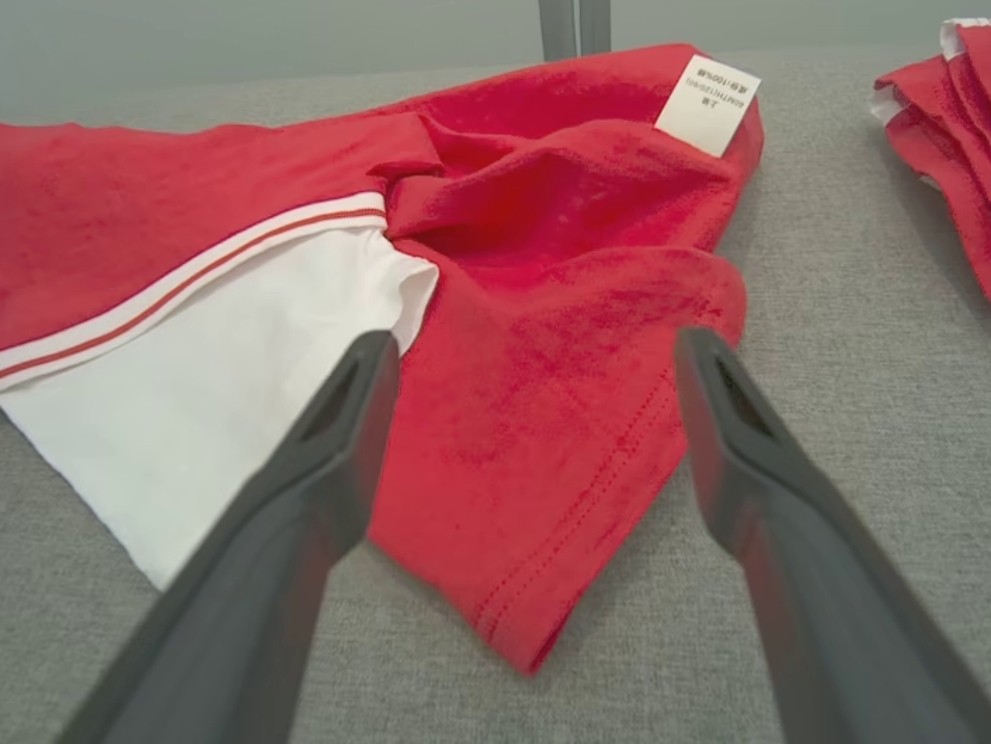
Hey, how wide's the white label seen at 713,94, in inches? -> 1.0 in.
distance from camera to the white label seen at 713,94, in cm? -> 24.0 cm.
